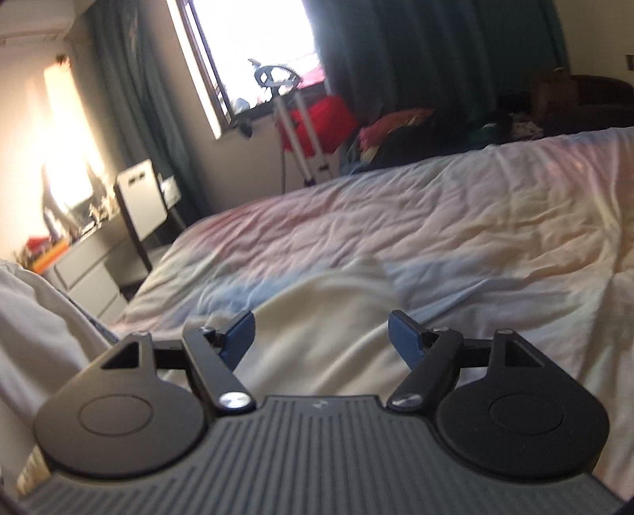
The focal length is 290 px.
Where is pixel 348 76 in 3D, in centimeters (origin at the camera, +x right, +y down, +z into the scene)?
(14.4, -94.3, 141.3)

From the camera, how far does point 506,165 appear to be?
1.689 feet

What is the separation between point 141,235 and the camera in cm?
133.4

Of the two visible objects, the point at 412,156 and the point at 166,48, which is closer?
the point at 412,156

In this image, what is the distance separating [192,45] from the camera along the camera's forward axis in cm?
148.4

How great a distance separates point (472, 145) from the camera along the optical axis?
3.366 feet

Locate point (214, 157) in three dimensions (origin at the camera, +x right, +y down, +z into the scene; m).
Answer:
(-0.734, -0.617, 1.839)

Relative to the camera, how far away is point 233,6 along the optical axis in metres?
1.383

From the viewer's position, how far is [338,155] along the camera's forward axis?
1.544m

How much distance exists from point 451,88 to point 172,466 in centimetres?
181.4

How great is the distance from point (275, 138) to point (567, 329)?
178.7cm

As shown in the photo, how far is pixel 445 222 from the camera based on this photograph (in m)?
0.424

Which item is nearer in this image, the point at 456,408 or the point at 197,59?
the point at 456,408

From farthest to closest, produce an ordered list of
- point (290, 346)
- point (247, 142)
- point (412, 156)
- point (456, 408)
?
point (247, 142), point (412, 156), point (290, 346), point (456, 408)

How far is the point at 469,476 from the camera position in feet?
0.111

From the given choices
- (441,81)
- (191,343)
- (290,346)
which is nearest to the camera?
(191,343)

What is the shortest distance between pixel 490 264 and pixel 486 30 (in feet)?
5.609

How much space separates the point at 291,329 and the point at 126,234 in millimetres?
1468

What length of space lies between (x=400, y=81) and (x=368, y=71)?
0.619 ft

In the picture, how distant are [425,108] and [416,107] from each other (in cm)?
5.3

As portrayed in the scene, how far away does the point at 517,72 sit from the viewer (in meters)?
1.239

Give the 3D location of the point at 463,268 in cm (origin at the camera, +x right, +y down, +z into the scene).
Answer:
(16.8, 2.4, 32.2)

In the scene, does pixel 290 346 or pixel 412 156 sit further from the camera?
pixel 412 156
